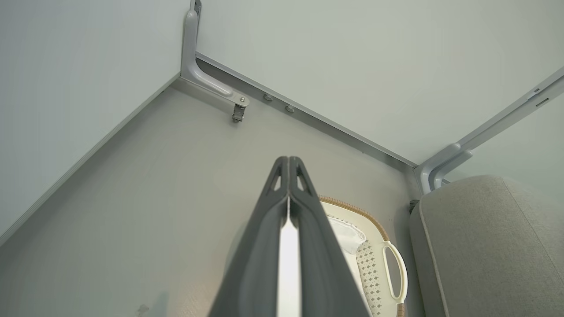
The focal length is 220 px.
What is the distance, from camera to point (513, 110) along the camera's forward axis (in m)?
0.636

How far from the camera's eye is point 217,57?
2.264ft

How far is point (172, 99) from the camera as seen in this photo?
0.642 metres

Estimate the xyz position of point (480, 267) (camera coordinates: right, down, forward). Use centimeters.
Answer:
(41.9, 24.8, 43.6)

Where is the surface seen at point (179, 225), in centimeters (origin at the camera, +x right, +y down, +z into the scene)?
(-21.8, 15.7, 45.3)

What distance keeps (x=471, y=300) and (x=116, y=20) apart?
0.824 metres

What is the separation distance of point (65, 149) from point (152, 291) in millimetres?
281

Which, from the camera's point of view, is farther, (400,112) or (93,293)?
(400,112)

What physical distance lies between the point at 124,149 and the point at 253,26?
466mm

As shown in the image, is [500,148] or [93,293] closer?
[93,293]

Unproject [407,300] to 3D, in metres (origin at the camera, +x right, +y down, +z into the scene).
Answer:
(0.336, 0.402, 0.563)

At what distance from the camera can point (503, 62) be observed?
1.802 ft

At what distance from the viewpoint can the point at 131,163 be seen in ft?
1.594

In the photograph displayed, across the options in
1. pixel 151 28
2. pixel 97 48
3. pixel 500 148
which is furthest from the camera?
pixel 500 148

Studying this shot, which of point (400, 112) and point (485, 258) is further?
point (400, 112)

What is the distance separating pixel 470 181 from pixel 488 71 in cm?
31.0

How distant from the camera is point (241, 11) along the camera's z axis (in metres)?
0.582

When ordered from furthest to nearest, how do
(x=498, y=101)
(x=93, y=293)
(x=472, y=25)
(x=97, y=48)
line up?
(x=498, y=101) → (x=472, y=25) → (x=93, y=293) → (x=97, y=48)

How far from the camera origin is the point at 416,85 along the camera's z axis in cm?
63.8

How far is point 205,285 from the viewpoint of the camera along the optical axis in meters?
0.410

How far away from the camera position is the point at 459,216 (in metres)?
0.521

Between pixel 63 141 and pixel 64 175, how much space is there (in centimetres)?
7.4

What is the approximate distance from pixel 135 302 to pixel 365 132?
780 millimetres
